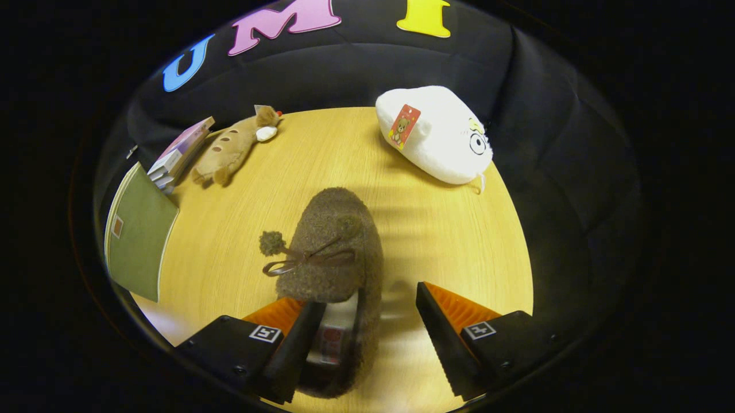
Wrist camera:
Depth comparison of point <491, 283> and the brown plush animal located at <233, 149>: the farther is the brown plush animal located at <233, 149>.
In camera coordinates, the white plush toy located at <440, 135> has a depth of nineteen centimetres.
Between point <246, 180> and point <394, 221>, the nearer to the camera turns out to be point <394, 221>.
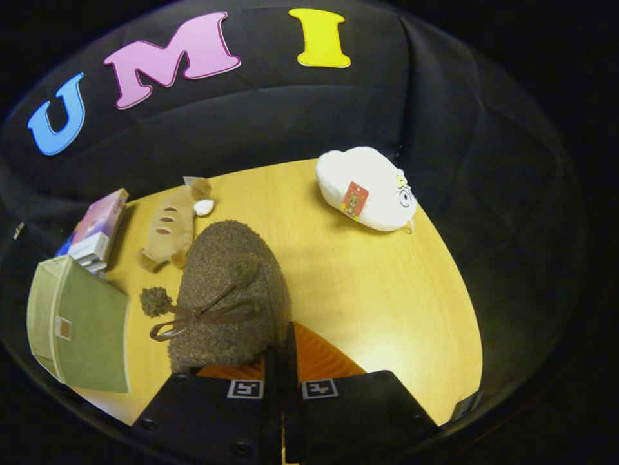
Depth comparison of the white plush toy located at <368, 188> and the tan plush toy located at <175, 227>: the farther is the tan plush toy.
In camera coordinates, the fuzzy brown shoe located at <225, 297> has a depth of eleven centimetres.
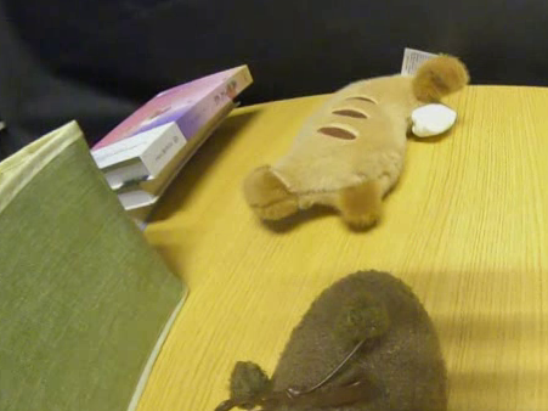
Depth comparison of point <479, 331> and point <97, 260>: the farther is point <97, 260>.
In camera coordinates, the tan plush toy located at <337, 147> has a depth of thirty centimetres.
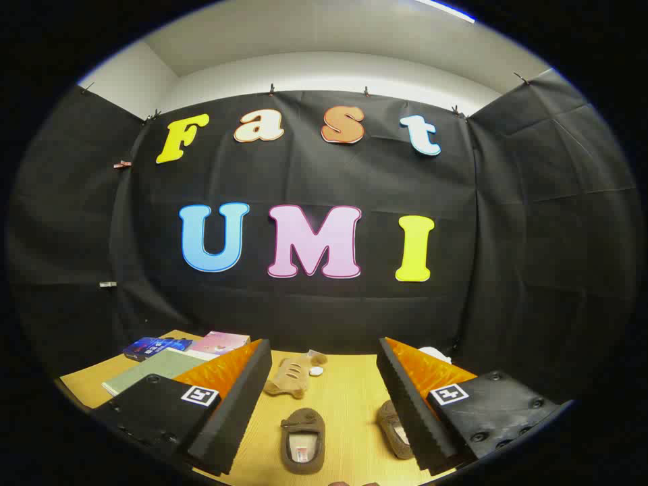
Depth comparison of point <184, 125> and the desk located at <349, 398>: the farther is point <184, 125>.
In camera coordinates, point <300, 234> has a depth of eighty-four centimetres.
